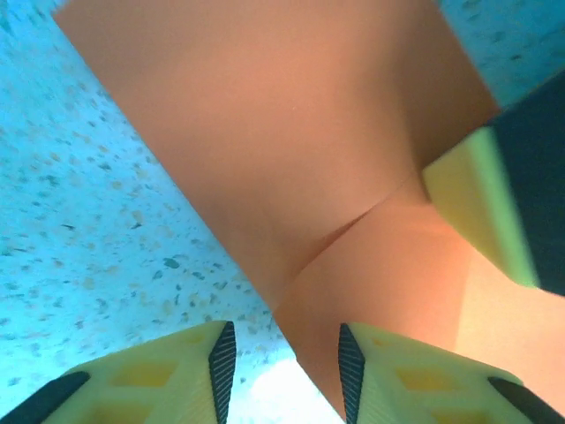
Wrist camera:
Q: Depth reading at point <297, 394>? Tell me briefly.
A: Depth: 115 mm.
Q: Depth reading at the paper at <291, 150>? Tell me briefly.
A: Depth: 106 mm.
Q: Depth reading at point <444, 95>? Tell me briefly.
A: Depth: 104 mm.
Q: Depth reading at point <4, 238>? Tell me briefly.
A: Depth: 108 mm.
